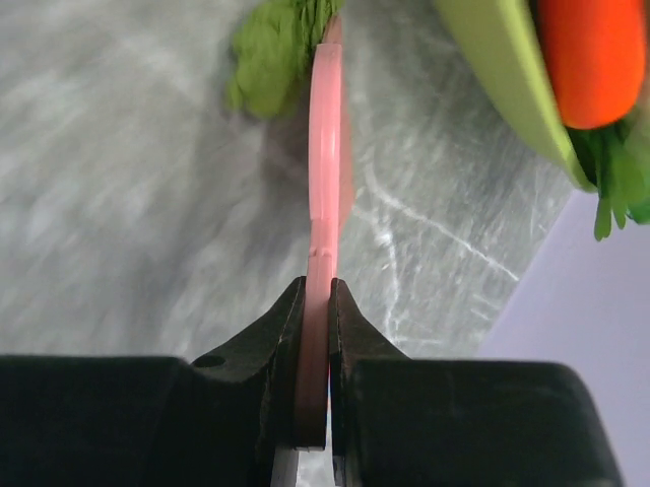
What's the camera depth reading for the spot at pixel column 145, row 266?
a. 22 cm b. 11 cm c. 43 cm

a

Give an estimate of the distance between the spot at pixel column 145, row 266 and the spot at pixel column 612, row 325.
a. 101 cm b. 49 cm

b

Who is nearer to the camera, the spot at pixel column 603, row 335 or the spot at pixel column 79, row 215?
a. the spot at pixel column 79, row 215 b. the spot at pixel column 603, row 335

a

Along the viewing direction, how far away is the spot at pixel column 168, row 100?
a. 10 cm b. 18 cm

b

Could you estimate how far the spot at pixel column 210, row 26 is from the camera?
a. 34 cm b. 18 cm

b

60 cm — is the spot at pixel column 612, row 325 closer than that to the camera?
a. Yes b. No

a

